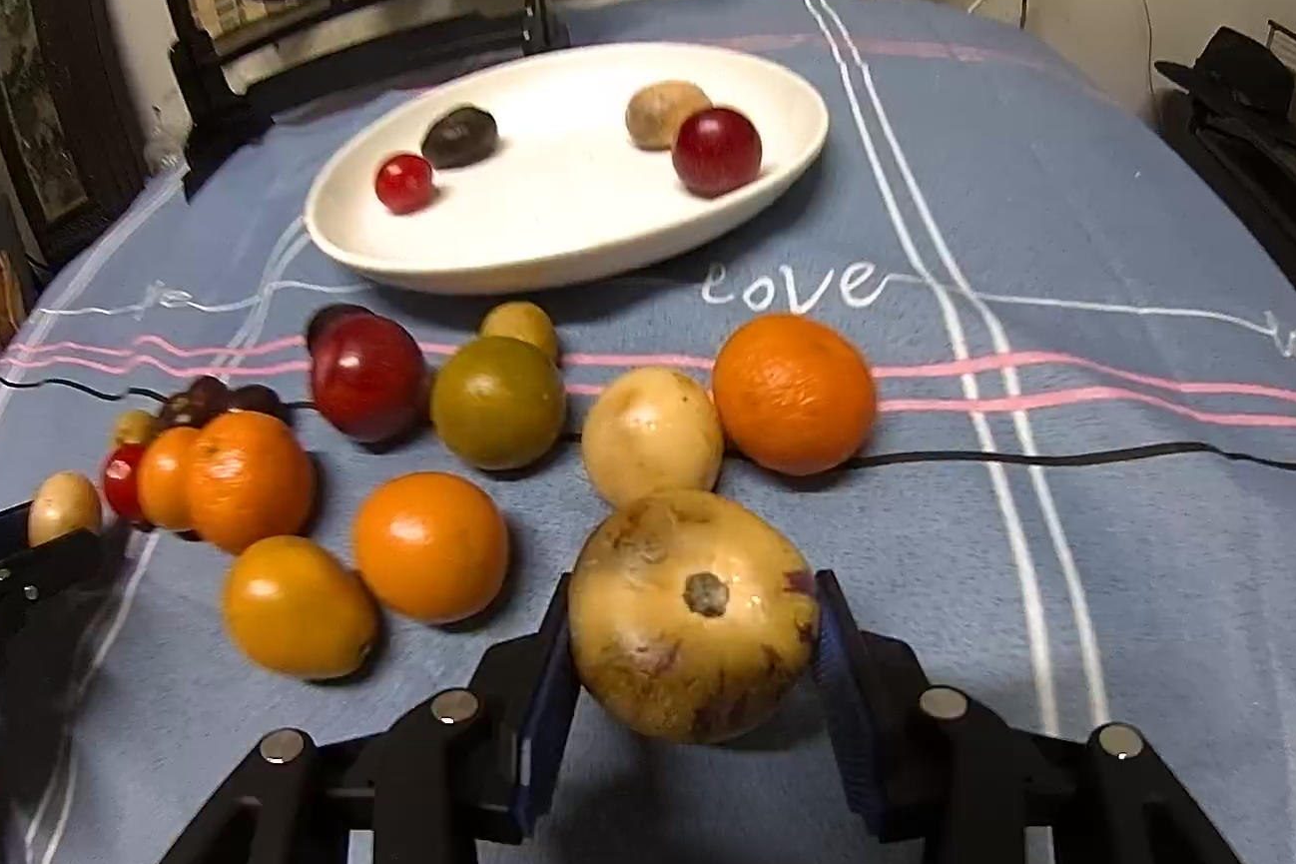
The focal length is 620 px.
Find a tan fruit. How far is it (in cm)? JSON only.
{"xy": [690, 608], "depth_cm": 9.7}
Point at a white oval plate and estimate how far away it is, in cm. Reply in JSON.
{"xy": [568, 203], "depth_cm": 26.2}
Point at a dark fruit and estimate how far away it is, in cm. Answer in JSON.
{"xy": [718, 144], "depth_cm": 23.0}
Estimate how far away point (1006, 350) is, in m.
0.174
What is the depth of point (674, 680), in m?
0.092
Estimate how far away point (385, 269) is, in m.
0.189
